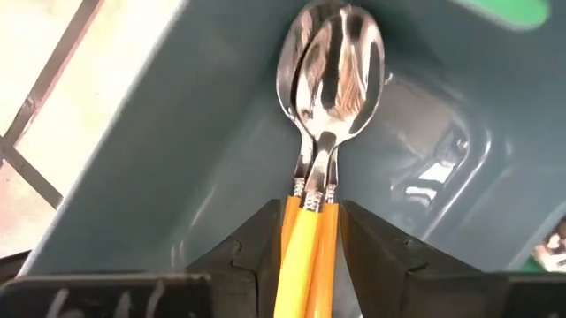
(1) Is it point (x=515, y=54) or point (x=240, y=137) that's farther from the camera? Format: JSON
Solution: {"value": "point (x=240, y=137)"}
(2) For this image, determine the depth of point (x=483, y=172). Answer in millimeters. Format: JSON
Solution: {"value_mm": 142}
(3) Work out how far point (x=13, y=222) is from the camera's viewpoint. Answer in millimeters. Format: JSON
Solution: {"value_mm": 1238}
